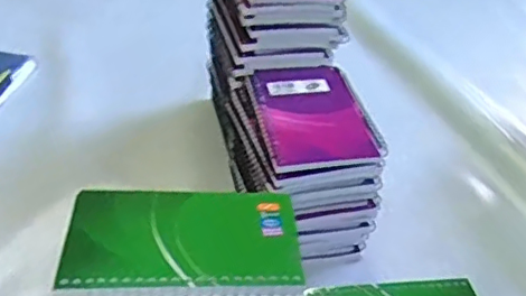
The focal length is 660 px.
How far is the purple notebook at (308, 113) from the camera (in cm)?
53.7
